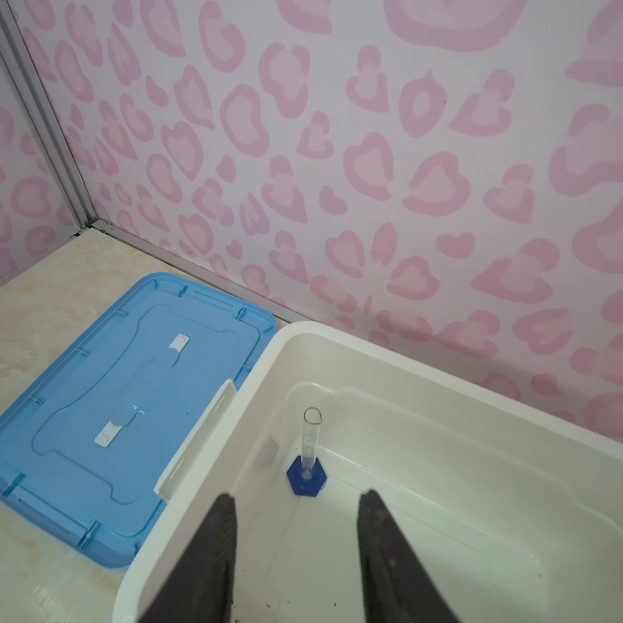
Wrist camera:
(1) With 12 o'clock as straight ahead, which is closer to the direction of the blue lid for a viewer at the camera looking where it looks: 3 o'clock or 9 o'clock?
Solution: 9 o'clock.
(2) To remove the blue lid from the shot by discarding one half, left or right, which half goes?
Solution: Left.
